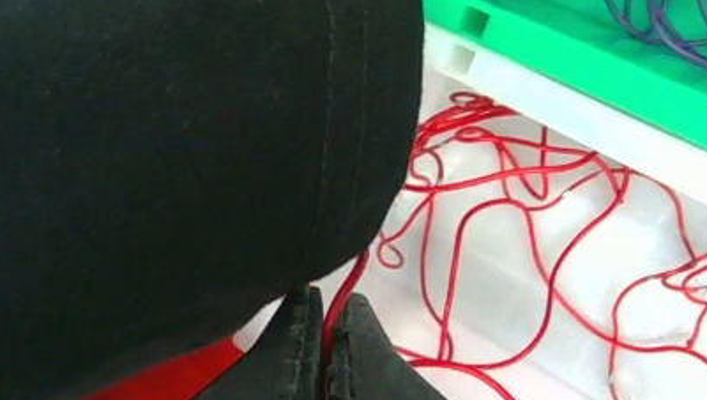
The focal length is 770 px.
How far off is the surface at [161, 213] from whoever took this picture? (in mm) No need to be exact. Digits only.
117
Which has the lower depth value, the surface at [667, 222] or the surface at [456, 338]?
surface at [667, 222]
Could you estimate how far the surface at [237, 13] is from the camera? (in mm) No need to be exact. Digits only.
123
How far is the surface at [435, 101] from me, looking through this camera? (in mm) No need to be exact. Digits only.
268
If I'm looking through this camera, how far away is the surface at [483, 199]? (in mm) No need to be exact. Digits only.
281
